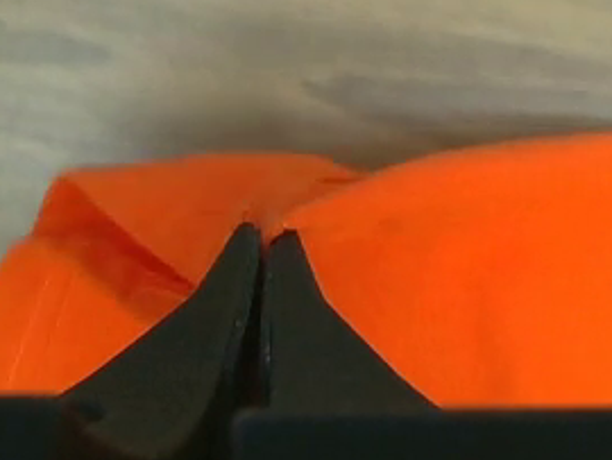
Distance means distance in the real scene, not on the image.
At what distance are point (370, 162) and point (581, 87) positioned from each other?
2.33 inches

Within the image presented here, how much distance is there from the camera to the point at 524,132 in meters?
0.229

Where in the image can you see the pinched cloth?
[187,230]

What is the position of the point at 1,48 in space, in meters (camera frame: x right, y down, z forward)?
(-0.074, -0.044, 0.210)

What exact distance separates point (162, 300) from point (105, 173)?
34mm

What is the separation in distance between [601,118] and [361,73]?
65mm

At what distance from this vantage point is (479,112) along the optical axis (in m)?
0.227

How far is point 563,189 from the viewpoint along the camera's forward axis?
8.98 inches

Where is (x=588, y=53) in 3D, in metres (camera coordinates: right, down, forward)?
(0.074, -0.046, 0.228)

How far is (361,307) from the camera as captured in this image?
22.8cm

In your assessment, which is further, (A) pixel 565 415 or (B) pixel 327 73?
(B) pixel 327 73

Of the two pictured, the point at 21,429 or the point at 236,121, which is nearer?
the point at 21,429

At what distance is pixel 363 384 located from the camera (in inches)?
3.34

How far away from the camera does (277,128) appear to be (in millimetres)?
221

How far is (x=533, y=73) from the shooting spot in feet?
0.746

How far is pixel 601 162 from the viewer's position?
226 millimetres

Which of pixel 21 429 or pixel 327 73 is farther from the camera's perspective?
pixel 327 73

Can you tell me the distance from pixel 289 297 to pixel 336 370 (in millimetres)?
24
